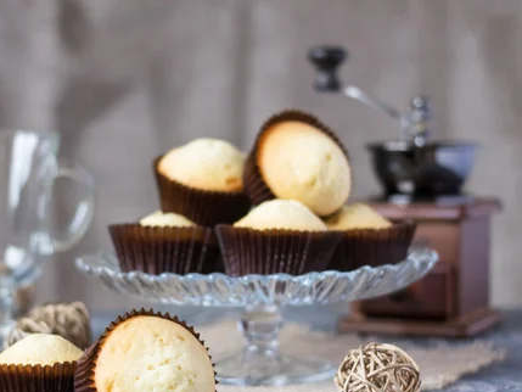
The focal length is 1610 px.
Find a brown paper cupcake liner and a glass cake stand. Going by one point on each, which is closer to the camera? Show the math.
Brown paper cupcake liner: pixel (91, 364), depth: about 78.2 cm
Glass cake stand: pixel (263, 306), depth: about 94.0 cm
Compare the depths: 78.2 < 94.0
Closer: brown paper cupcake liner
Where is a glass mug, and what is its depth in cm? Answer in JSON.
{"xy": [5, 220], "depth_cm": 104.4}
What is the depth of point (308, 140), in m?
0.923
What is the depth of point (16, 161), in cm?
104.3
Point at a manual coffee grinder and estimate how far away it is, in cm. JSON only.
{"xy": [435, 217], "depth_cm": 109.2}
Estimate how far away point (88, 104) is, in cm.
147.1
